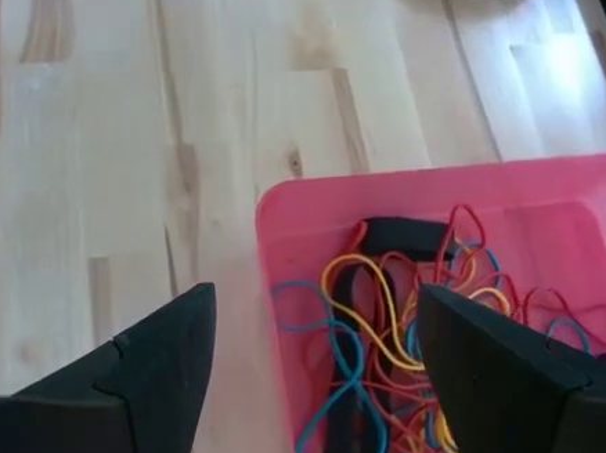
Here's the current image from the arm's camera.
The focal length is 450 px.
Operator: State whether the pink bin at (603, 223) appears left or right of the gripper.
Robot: right
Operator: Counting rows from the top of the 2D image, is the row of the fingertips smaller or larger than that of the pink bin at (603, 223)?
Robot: Larger.
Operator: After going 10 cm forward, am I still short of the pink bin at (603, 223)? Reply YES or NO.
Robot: YES.
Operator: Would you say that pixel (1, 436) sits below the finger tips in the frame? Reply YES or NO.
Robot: YES.
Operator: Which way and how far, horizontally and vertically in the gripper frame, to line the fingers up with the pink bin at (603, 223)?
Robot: 21.2 cm to the right, 4.7 cm down.
